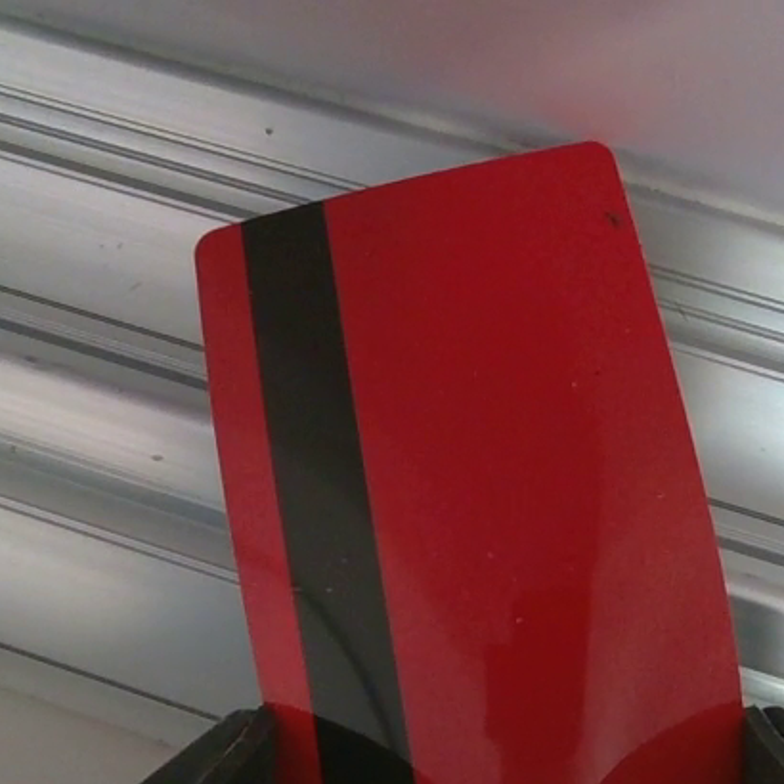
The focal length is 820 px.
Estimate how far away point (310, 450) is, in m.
0.093
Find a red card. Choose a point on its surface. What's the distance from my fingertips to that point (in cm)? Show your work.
Where the fingertips would meet: pixel (521, 758), depth ≈ 9.5 cm
Red card: pixel (475, 534), depth ≈ 9.0 cm
Forward = object depth - fingertip depth = 9.0 - 9.5 = -0.5 cm
Right of the fingertips ≈ -0.5 cm
Down from the fingertips ≈ -2.6 cm
Distance = √(forward² + right² + down²) = √((-0.5)² + (-0.5)² + (-2.6)²) = 2.7 cm
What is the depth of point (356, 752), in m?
0.087
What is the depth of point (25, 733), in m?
0.102
